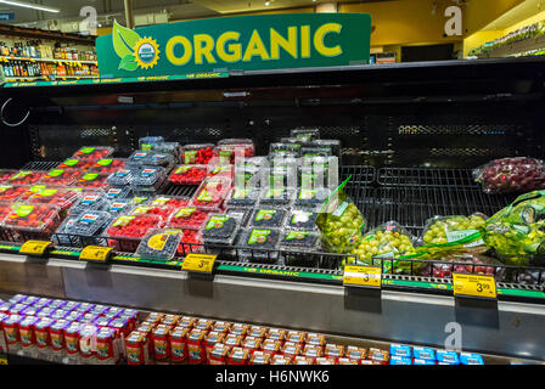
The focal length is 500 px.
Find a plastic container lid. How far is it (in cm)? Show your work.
Pixel: (85, 224)
Endpoints: (57, 230), (111, 218)
Apparent size = √((111 - 57)² + (230 - 218)²) = 55 px
Actual size ≈ 20.1 cm
Depth = focal length × actual size / apparent size = 500 × 20.1 / 55 = 182.7 cm
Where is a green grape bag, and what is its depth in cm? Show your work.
Pixel: (340, 221)
Endpoints: (340, 185), (341, 253)
Apparent size = √((341 - 340)² + (253 - 185)²) = 68 px
Actual size ≈ 23.2 cm
Depth = focal length × actual size / apparent size = 500 × 23.2 / 68 = 170.6 cm
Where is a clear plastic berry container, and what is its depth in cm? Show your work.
Pixel: (130, 230)
Endpoints: (108, 240), (159, 216)
Apparent size = √((159 - 108)² + (240 - 216)²) = 56 px
Actual size ≈ 20.0 cm
Depth = focal length × actual size / apparent size = 500 × 20.0 / 56 = 178.6 cm
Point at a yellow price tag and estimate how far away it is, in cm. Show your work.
Pixel: (475, 286)
Endpoints: (453, 282), (495, 288)
Apparent size = √((495 - 453)² + (288 - 282)²) = 42 px
Actual size ≈ 11.3 cm
Depth = focal length × actual size / apparent size = 500 × 11.3 / 42 = 134.5 cm
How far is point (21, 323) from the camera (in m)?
1.598
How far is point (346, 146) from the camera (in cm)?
209.0
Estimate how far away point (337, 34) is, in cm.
186.7
